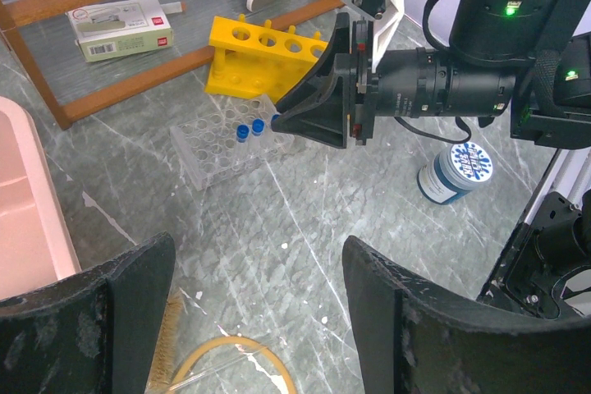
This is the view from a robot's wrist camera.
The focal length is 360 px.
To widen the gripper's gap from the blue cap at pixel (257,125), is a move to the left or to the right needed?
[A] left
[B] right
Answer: B
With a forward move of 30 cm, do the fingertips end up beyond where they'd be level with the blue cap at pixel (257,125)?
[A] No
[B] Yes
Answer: B
